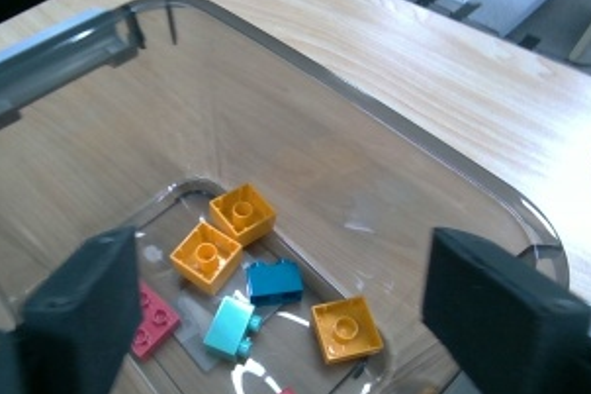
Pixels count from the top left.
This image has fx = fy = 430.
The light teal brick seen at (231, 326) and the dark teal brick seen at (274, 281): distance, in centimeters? Approx. 3.7 centimeters
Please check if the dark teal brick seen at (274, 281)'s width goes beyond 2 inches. Nope
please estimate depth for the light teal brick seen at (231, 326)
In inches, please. Approx. 9.5 inches
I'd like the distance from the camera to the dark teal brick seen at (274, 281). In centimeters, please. Approx. 25.4 centimeters
